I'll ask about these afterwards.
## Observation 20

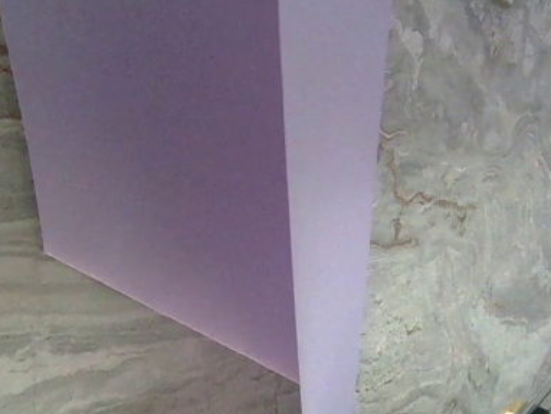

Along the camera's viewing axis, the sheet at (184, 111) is 2.7 in out.
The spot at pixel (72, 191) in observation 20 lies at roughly 3.4 in from the camera.
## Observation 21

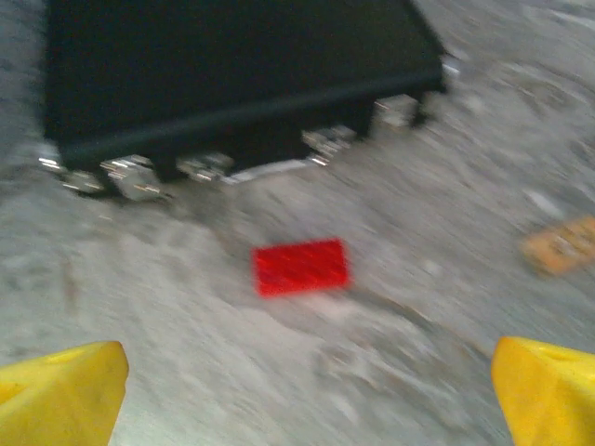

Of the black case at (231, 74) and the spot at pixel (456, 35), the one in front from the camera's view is the black case at (231, 74).
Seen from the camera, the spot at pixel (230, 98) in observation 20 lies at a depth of 2.5 in.
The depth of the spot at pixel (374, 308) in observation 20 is 7.5 in.
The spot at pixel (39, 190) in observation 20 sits 3.5 in from the camera.
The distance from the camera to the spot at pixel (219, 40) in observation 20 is 2.4 in.
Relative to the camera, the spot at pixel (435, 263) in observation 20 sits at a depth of 8.5 in.
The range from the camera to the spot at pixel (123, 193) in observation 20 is 3.1 in.
